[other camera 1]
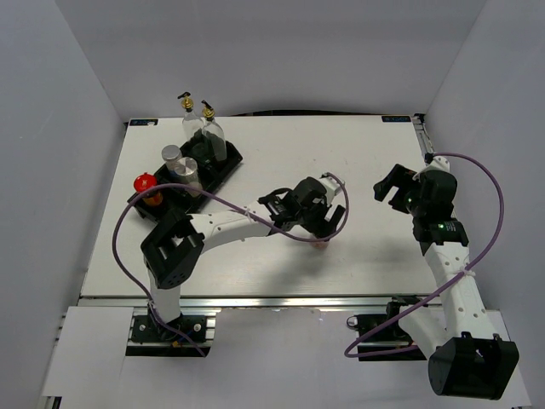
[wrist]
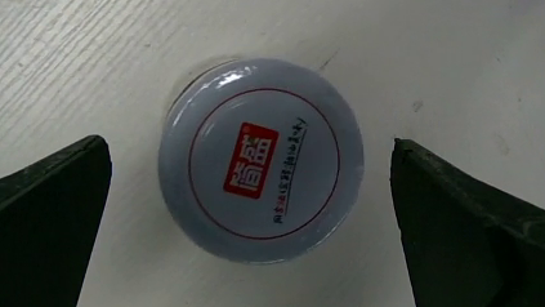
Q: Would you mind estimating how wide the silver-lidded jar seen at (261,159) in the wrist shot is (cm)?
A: 6.0 centimetres.
